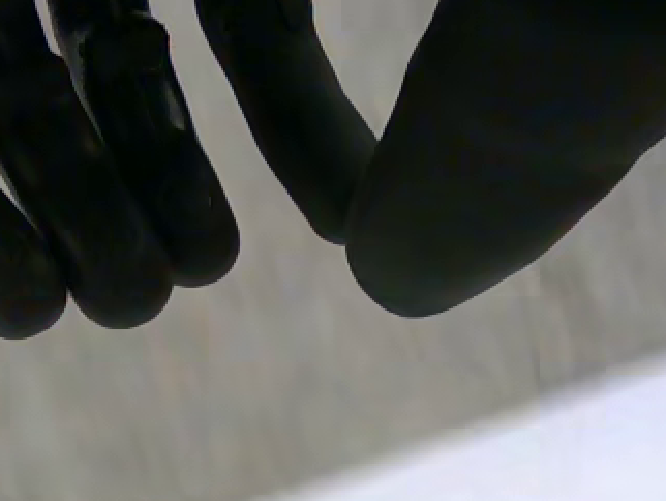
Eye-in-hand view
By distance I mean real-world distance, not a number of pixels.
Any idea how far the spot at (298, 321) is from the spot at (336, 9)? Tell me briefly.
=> About 244 millimeters, straight-line.
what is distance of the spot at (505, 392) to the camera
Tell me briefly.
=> Close to 732 millimeters.
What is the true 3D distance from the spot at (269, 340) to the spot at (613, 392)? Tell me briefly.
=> About 305 millimeters, straight-line.
